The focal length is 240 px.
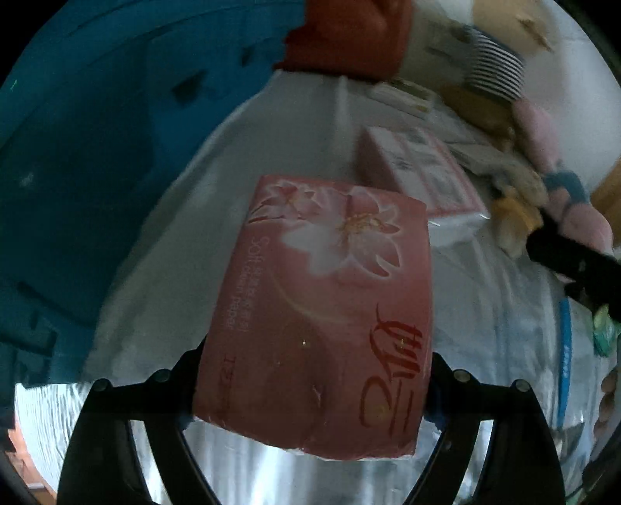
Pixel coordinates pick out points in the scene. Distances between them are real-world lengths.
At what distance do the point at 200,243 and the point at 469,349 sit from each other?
24.2 centimetres

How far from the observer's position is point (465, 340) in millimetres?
159

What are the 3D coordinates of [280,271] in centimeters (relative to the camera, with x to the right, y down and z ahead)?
(-1.1, 0.4, 8.9)

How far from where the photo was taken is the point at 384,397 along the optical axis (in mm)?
69

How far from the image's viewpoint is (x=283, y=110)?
276 millimetres

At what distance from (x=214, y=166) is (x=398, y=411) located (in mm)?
253

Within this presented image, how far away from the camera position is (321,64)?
327 millimetres

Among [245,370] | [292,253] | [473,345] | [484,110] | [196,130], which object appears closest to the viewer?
[245,370]

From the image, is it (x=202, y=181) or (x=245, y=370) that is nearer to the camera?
(x=245, y=370)

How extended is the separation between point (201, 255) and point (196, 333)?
2.44 inches

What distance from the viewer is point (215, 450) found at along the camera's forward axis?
11.5 centimetres

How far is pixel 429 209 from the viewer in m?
0.156

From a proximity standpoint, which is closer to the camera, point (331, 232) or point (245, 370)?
point (245, 370)

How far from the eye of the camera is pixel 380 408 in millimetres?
67

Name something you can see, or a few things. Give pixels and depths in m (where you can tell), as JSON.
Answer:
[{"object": "pink tissue pack", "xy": [322, 307], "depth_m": 0.084}, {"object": "blue container", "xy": [97, 163]}]

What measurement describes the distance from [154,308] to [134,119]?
13.7 centimetres

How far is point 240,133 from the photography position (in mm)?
248

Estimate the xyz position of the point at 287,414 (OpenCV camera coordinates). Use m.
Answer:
(-0.007, 0.050, 0.066)
